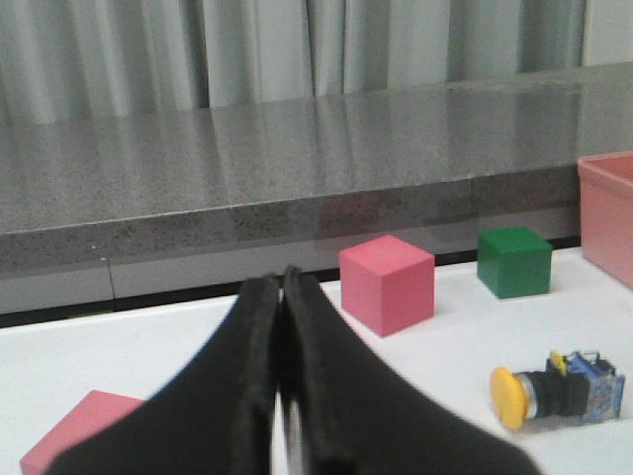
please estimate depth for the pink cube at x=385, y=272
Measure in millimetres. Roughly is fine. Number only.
455
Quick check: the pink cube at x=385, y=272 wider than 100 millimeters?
no
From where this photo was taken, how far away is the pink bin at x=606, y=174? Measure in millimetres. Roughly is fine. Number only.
508
